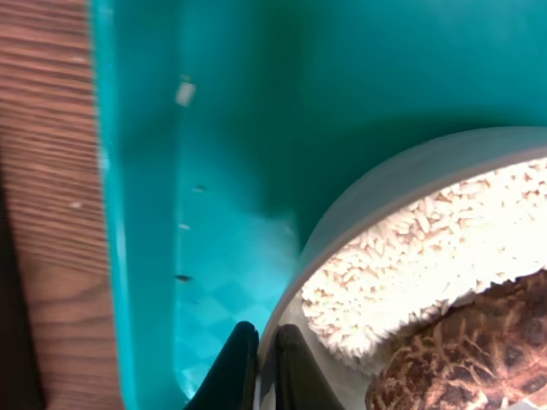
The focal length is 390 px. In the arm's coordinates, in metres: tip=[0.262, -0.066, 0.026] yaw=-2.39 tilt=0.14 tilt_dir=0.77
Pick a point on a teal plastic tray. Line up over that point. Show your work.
Teal plastic tray: at (341, 73)
Where the gripper would land: (277, 264)
Offset right in the image ≈ 0.014 m
Offset up in the image ≈ 0.059 m
Image right, in the arm's axes = (cos(yaw), sin(yaw)) = (cos(-2.39), sin(-2.39)) = (-0.731, -0.683)
Image up, in the arm's axes = (-sin(yaw), cos(yaw)) = (0.683, -0.731)
Move = offset right * image right + offset up * image up = 0.014 * (-0.731, -0.683) + 0.059 * (0.683, -0.731) = (0.030, -0.053) m
Goal = tip + move = (0.262, -0.066) + (0.030, -0.053) = (0.292, -0.119) m
Length of the move = sqrt(0.030^2 + (-0.053)^2) = 0.061 m
Lined up to begin with (within 0.02 m)? 0.061 >= 0.02, so no
